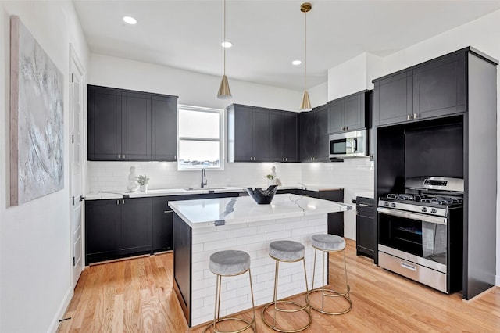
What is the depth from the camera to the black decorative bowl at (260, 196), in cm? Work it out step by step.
Edges: (247, 191), (276, 189)
Actual span parallel to the image plane ≈ 30.8 cm
Span in the image = √((276 - 247)² + (191 - 189)²) = 29 px
Focal length ≈ 250 px
Distance = focal length · actual span / span in the image = 250 · 30.8 / 29 = 265.5 cm
